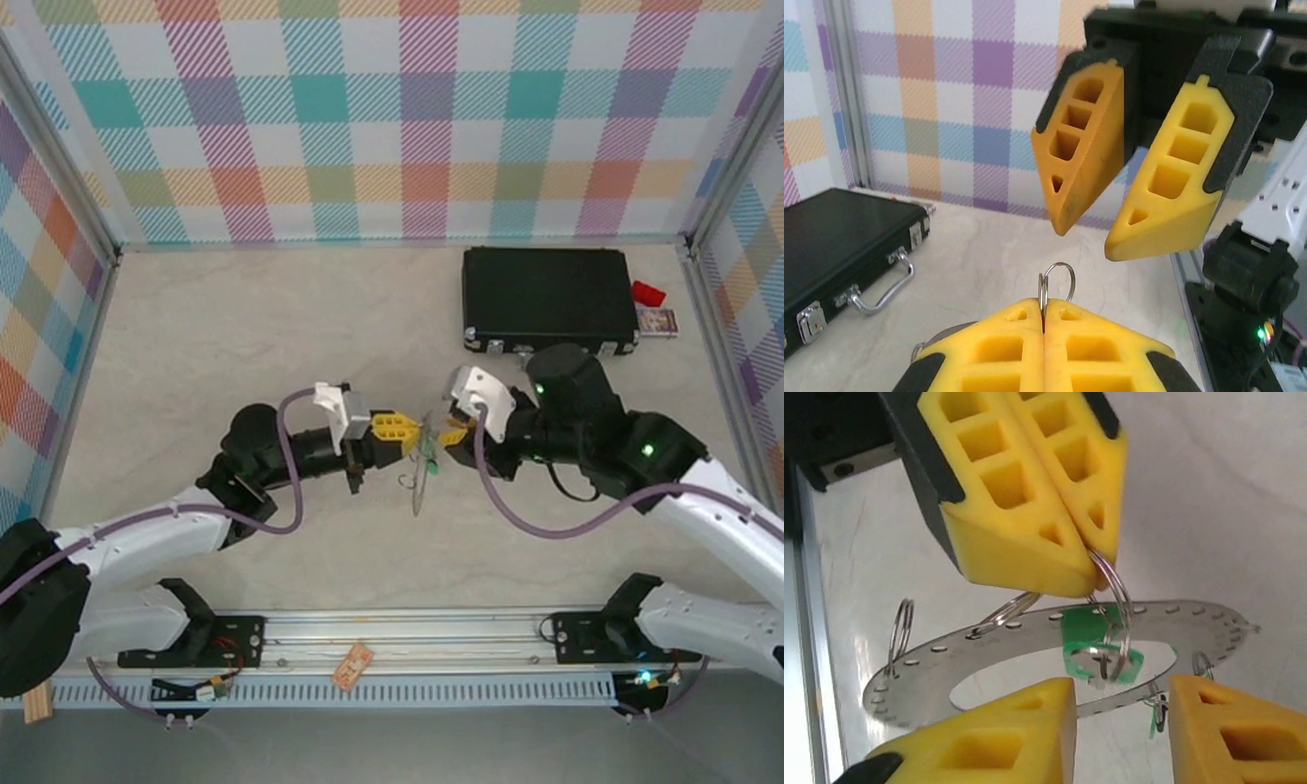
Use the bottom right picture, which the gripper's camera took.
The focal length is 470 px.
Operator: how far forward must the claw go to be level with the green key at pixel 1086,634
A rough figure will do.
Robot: 3 cm
